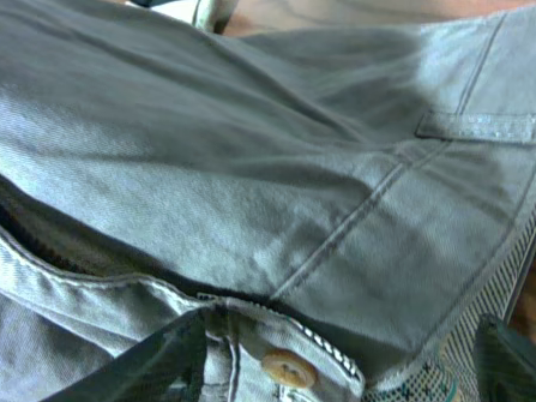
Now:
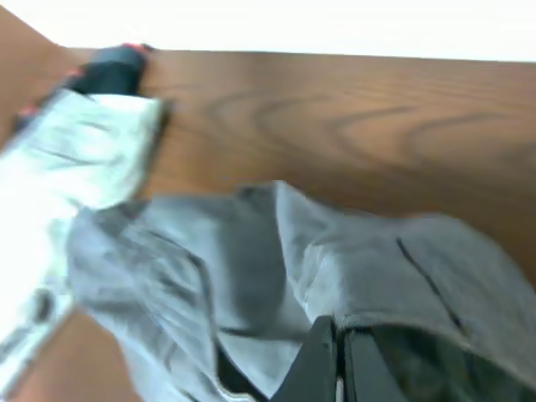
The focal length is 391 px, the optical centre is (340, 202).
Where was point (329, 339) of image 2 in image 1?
on the gripper
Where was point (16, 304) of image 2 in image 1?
hidden
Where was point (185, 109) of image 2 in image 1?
[246, 3]
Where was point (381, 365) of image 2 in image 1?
on the gripper
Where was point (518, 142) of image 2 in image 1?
out of view
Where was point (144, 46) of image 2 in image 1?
out of view
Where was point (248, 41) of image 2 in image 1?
out of view
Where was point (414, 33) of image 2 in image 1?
out of view
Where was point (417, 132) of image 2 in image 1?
out of view
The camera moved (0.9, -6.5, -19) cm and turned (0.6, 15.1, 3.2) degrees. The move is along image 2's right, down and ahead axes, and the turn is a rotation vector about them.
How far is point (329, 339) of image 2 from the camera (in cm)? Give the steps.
Match in image 1: it moves with the camera, so can't triangulate
Estimated depth: about 7.8 cm
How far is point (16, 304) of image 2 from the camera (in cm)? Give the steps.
Match in image 1: hidden, so can't triangulate
Estimated depth: about 49.9 cm
